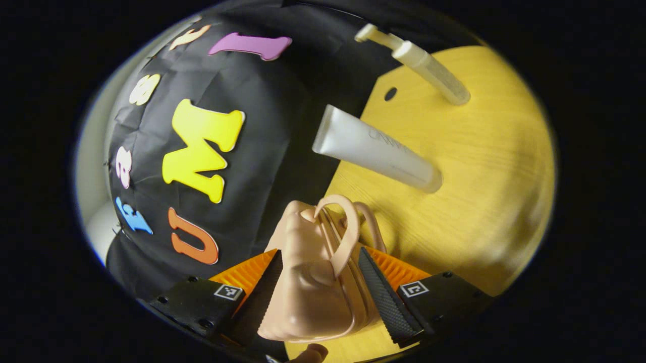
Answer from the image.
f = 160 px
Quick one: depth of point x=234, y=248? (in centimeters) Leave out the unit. 50.6
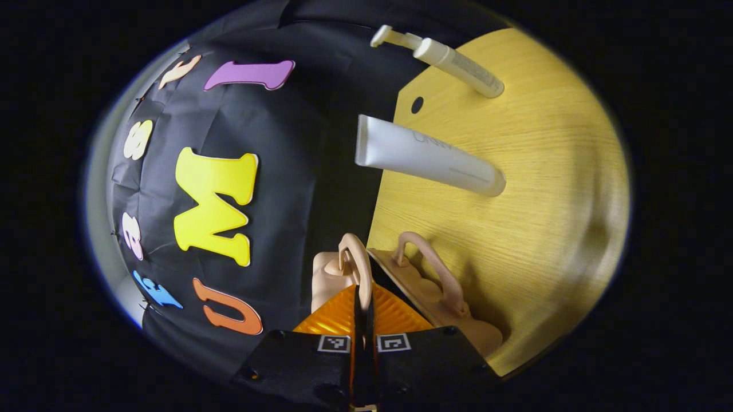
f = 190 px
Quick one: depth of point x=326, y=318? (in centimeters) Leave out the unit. 8.7
